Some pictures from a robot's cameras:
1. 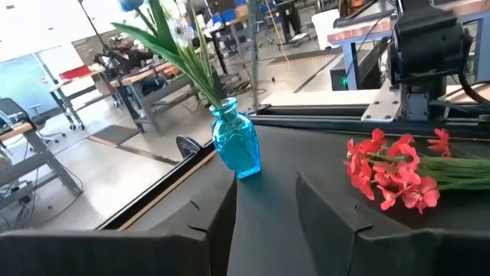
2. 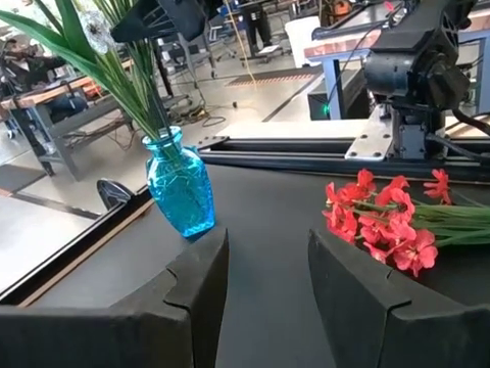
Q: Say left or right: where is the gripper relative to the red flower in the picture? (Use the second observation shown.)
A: left
